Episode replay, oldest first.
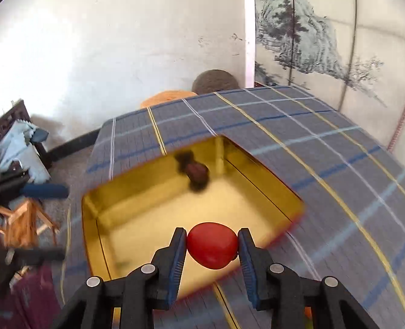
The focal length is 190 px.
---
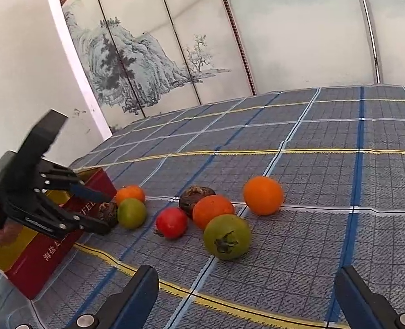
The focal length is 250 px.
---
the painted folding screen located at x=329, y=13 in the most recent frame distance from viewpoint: 65 cm.
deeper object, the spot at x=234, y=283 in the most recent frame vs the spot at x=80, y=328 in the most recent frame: The spot at x=234, y=283 in the most recent frame.
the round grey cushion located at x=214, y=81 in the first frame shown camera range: 159 cm.
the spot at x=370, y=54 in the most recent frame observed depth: 65 cm.
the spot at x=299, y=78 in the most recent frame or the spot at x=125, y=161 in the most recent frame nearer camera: The spot at x=125, y=161 in the most recent frame.
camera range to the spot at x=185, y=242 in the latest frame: 23 cm.
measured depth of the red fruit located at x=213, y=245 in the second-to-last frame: 10 cm.
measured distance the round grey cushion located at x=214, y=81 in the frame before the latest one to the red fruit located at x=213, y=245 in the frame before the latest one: 170 cm.
